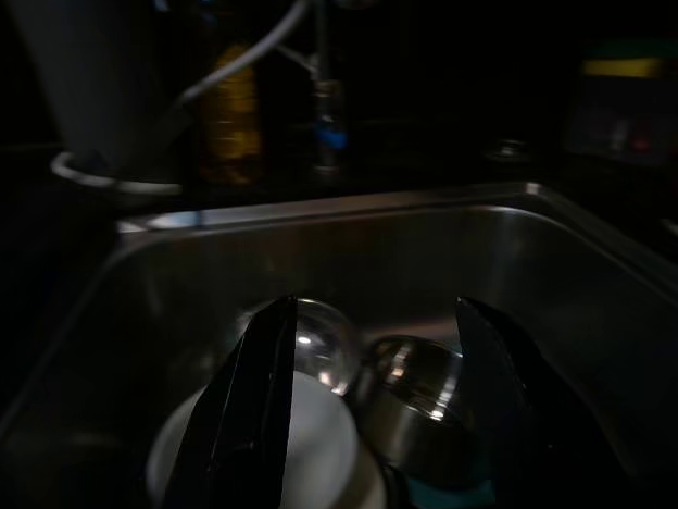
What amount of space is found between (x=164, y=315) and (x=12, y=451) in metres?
0.224

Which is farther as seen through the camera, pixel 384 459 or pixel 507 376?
pixel 384 459

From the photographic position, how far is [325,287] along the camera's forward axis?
1.791ft

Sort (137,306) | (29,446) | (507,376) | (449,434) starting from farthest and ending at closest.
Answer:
(137,306) > (449,434) > (29,446) > (507,376)

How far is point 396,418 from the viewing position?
0.396 metres

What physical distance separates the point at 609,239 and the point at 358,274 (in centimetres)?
26.9

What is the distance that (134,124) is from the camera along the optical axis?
44.9 centimetres

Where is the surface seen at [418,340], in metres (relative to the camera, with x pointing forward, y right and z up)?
(0.476, 0.086, -0.092)

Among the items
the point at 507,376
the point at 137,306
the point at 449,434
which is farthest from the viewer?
the point at 137,306

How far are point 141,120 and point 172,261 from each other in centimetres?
15.3

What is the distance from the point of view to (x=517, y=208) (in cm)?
51.0

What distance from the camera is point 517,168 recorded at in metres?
0.556

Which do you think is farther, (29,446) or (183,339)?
(183,339)

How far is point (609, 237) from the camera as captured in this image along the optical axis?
0.432 metres

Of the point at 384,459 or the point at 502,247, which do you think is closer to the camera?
the point at 384,459

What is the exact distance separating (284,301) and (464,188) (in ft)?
1.533

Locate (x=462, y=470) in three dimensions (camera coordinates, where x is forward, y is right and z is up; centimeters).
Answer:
(38.1, 10.6, -18.5)

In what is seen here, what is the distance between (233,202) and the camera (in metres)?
0.515

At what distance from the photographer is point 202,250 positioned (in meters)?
0.507

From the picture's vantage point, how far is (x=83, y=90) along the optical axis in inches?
16.57

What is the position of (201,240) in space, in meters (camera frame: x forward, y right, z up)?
(0.503, -0.157, 0.016)

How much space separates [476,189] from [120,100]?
403mm
